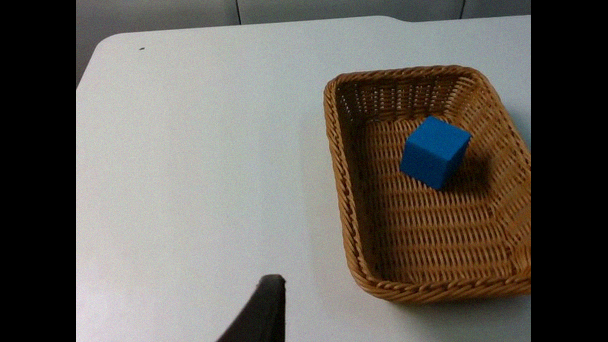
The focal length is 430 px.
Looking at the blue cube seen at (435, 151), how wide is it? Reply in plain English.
Edge to edge, the blue cube seen at (435, 151) spans 6.3 cm.
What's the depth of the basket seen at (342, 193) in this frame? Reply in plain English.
From where the picture was taken, the basket seen at (342, 193) is about 42.8 cm away.
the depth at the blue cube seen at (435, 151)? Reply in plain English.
Relative to the camera, the blue cube seen at (435, 151) sits at a depth of 45.9 cm.
